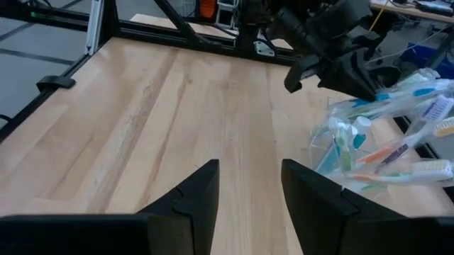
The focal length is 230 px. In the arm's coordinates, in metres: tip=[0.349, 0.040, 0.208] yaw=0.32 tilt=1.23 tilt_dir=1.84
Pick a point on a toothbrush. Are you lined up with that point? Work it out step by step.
Toothbrush: at (429, 172)
Spot straight below the gripper: below the image
Error right in the image ≈ 0.177 m
Error up in the image ≈ 0.058 m
Image right, in the arm's axes = (cos(yaw), sin(yaw)) = (cos(0.32), sin(0.32)) = (0.949, 0.315)
Image up, in the arm's axes = (-sin(yaw), cos(yaw)) = (-0.315, 0.949)
Move = error right * image right + error up * image up = 0.177 * (0.949, 0.315) + 0.058 * (-0.315, 0.949) = (0.150, 0.111) m
Target = tip + move = (0.349, 0.040) + (0.150, 0.111) = (0.499, 0.151) m
Length of the move = sqrt(0.150^2 + 0.111^2) = 0.187 m
Lined up (within 0.02 m)? 0.187 >= 0.02, so no
